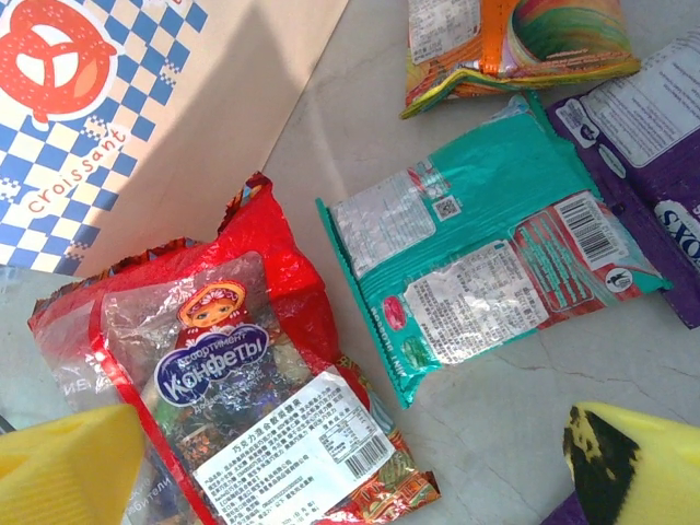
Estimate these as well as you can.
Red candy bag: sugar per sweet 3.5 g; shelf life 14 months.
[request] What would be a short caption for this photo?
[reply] Snack packets on a grey surface
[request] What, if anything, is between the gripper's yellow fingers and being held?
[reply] Nothing, it's empty
[request] checking depth order, point (338, 236) or the teal packet at (481, 257) nearer the camera?
[reply] teal packet at (481, 257)
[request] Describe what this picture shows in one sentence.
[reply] Several colourful snack packets lie on a grey surface beside a checkered box printed with a pretzel, with two yellow gripper fingertips at the bottom edge.
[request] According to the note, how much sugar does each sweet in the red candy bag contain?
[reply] Each sweet contains 3.5 g of sugar.
